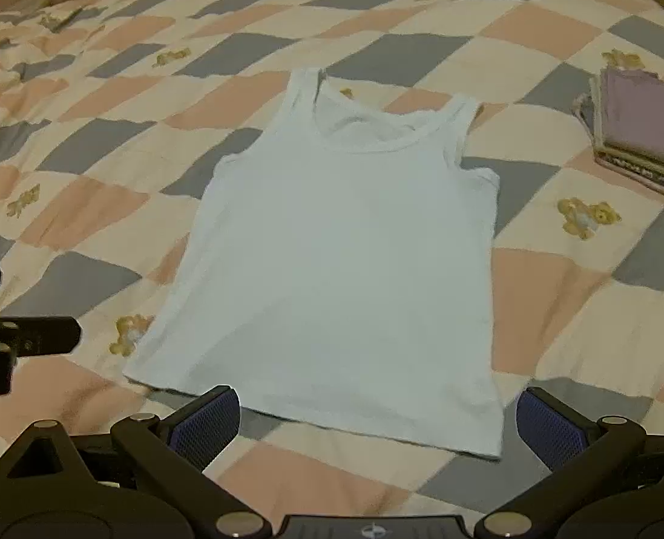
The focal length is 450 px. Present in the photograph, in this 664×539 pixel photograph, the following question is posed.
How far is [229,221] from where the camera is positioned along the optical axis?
0.462m

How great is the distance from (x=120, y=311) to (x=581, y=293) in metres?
0.457

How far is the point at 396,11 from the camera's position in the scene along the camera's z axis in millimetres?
667

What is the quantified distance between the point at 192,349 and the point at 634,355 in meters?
0.402

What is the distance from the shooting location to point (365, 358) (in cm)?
36.6

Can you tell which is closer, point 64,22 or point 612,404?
point 612,404

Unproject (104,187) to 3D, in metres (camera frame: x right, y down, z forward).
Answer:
(-0.305, -0.110, 0.538)

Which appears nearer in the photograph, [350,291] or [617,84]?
[350,291]

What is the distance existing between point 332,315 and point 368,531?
0.333 meters

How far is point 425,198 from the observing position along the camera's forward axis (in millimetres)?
445

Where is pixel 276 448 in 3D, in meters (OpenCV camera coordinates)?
(-0.047, 0.144, 0.342)

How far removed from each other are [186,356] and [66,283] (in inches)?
7.87

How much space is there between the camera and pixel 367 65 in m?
0.589

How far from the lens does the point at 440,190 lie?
0.449 meters

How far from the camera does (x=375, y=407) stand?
346 mm

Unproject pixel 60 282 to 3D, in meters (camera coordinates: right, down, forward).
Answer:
(-0.322, 0.012, 0.462)

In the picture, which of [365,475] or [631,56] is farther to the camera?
[631,56]

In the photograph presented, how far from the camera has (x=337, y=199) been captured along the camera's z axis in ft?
1.502

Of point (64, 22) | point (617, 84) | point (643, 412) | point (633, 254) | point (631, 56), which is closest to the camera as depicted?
point (643, 412)

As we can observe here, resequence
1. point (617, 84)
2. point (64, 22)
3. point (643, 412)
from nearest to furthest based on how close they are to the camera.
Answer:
point (643, 412) < point (617, 84) < point (64, 22)

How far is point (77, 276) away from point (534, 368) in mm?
488

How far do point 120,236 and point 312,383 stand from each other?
0.973 ft

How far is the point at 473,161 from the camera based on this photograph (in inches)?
18.53
